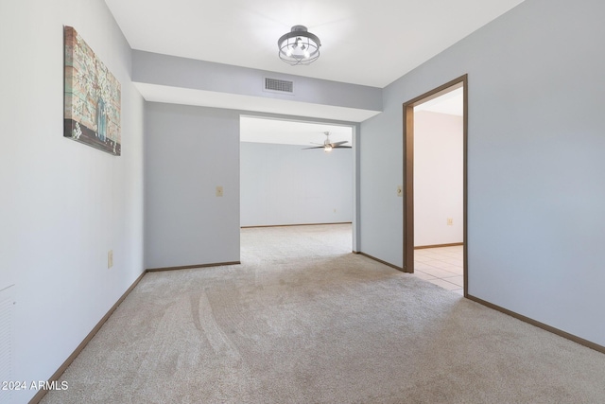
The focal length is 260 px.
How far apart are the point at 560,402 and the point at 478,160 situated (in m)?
1.86

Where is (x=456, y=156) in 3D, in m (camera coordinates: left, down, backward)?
(-2.98, -0.88, -5.12)

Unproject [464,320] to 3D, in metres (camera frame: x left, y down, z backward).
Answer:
(-1.30, 0.95, -2.12)

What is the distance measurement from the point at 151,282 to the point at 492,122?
385 centimetres

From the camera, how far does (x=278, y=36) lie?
8.38ft

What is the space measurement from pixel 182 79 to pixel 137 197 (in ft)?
4.65

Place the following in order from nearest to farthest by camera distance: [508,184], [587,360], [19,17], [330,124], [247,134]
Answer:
[19,17] < [587,360] < [508,184] < [330,124] < [247,134]

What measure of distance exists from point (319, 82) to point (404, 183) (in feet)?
5.65

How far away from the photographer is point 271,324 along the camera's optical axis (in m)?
2.06

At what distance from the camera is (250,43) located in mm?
2684

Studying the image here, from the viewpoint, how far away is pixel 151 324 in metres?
2.05

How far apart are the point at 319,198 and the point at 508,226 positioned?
21.5 ft

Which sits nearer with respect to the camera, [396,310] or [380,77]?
[396,310]

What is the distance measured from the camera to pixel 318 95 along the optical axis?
3488mm

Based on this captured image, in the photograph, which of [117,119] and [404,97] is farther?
[404,97]

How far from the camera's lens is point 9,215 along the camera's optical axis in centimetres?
107

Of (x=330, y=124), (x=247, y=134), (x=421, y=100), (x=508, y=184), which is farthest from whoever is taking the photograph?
(x=247, y=134)

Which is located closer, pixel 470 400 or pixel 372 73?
pixel 470 400

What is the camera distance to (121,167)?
245 cm

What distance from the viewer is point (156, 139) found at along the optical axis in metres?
3.43

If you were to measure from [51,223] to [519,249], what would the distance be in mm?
3153

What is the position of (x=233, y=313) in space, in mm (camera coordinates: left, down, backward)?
(591, 948, -2244)

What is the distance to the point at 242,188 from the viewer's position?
784cm
